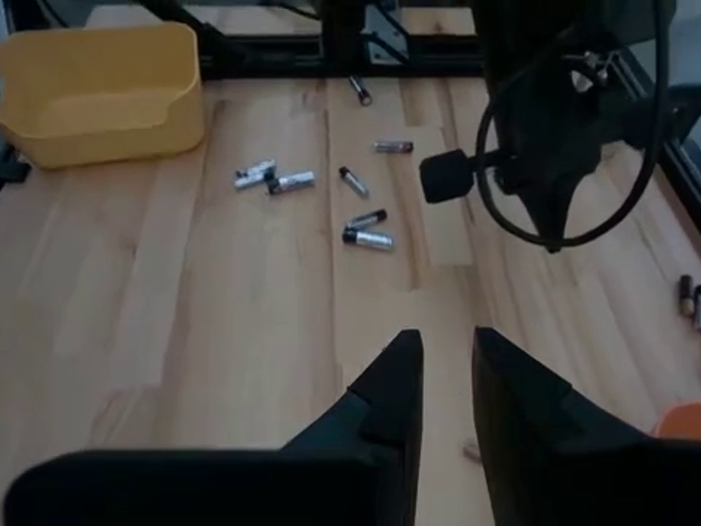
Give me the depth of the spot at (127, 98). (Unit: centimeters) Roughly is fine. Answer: 58cm
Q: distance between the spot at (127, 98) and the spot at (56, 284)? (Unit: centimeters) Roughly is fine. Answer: 26cm
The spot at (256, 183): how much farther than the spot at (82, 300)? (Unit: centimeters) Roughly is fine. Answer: 8cm
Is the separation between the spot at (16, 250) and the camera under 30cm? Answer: no
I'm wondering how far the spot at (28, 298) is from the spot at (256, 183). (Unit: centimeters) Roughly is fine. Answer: 23cm
